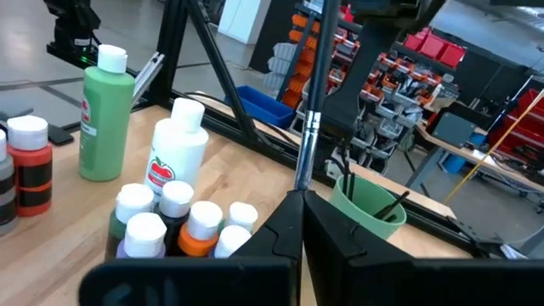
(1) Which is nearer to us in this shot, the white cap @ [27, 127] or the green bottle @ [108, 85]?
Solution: white cap
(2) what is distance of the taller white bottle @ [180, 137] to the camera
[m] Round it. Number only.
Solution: 0.24
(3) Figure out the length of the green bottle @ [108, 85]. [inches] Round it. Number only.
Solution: 6
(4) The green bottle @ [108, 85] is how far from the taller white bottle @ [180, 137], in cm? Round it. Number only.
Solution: 12
